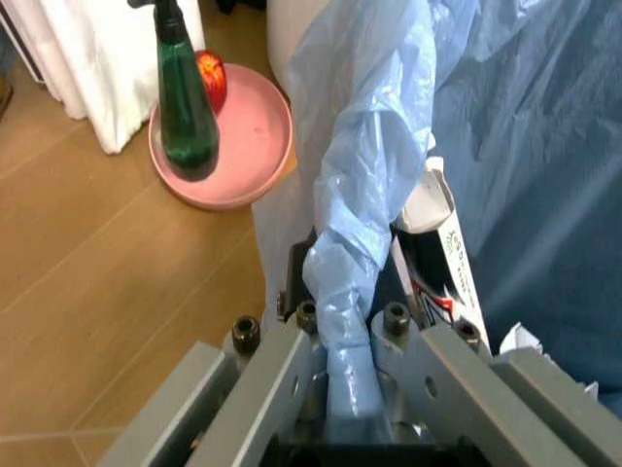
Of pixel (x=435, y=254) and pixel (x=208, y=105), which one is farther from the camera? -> pixel (x=208, y=105)
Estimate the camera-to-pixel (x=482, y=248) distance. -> about 22.7 cm
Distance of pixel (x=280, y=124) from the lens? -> about 49.9 cm
